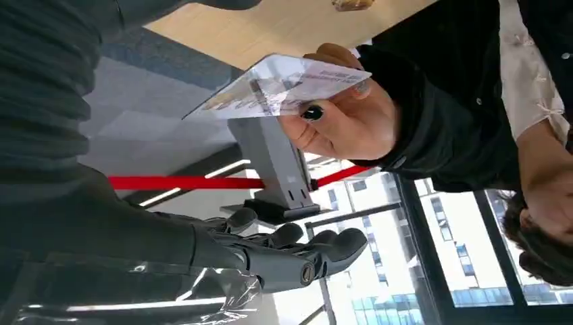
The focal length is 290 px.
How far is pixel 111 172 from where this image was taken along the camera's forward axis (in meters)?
3.38

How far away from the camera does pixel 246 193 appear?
3.40m
